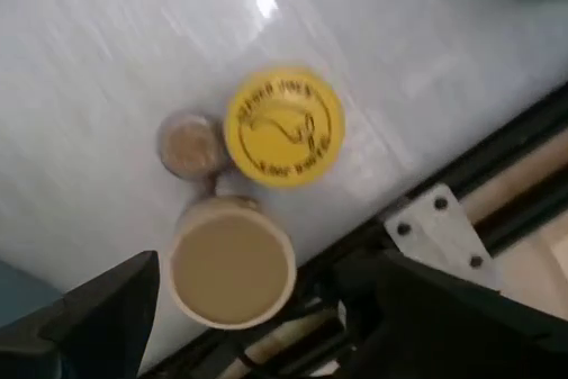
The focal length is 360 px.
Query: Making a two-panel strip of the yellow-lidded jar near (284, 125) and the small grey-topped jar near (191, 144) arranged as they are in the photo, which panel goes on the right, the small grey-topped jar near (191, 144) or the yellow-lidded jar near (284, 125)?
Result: the yellow-lidded jar
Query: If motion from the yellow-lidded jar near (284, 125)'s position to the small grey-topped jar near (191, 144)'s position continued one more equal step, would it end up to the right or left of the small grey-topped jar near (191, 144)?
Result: left
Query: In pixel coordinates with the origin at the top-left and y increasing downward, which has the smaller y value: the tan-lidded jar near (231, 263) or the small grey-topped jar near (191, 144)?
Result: the small grey-topped jar
